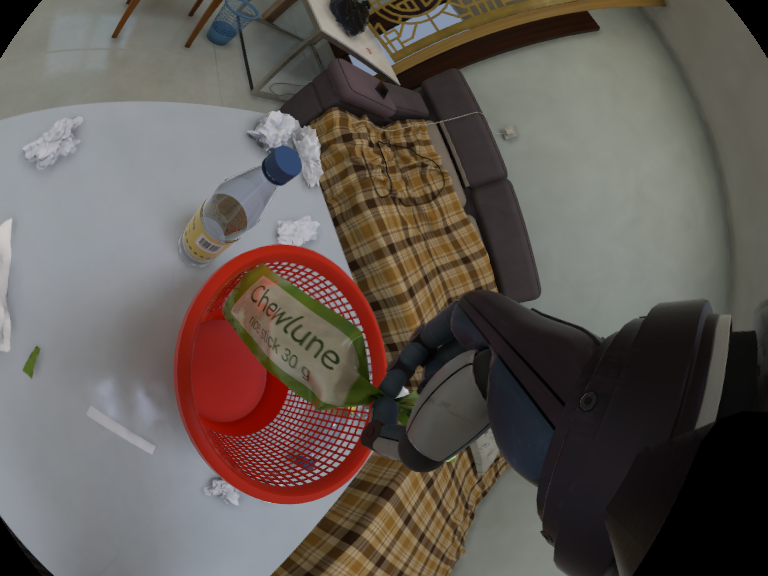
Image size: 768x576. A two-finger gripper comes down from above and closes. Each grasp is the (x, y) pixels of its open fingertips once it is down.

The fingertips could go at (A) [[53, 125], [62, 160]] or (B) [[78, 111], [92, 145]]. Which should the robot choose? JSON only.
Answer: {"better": "A", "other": "slips"}

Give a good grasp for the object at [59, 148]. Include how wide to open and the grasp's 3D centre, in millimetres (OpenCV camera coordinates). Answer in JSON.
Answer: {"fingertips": [[48, 124], [62, 166]], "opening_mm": 88, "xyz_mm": [-432, -188, 115]}

